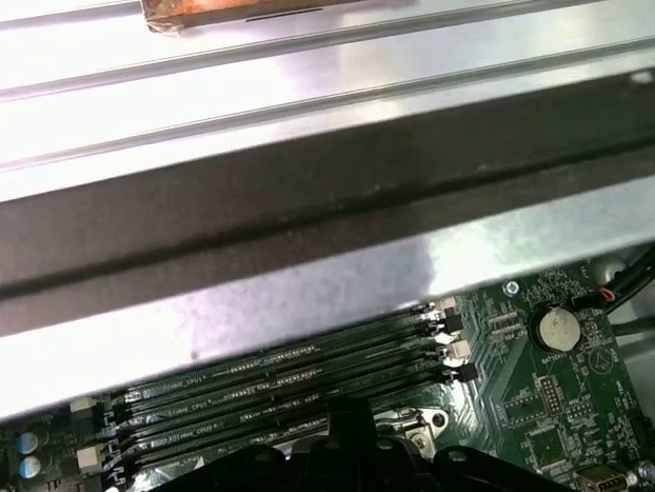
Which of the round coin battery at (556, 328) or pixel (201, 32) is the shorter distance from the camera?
I'd say the round coin battery at (556, 328).
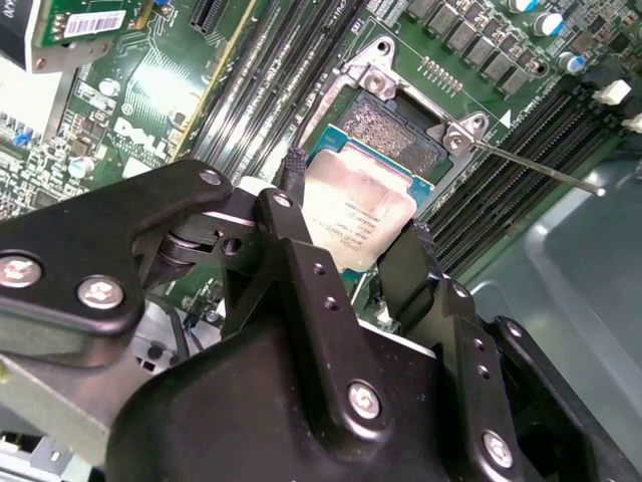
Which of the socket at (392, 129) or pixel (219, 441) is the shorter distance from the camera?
I'd say pixel (219, 441).
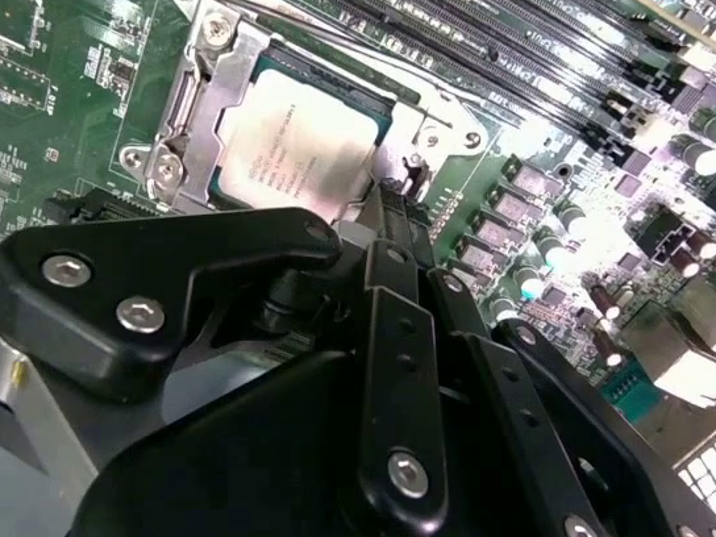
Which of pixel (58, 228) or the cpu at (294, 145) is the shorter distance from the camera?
I'd say pixel (58, 228).
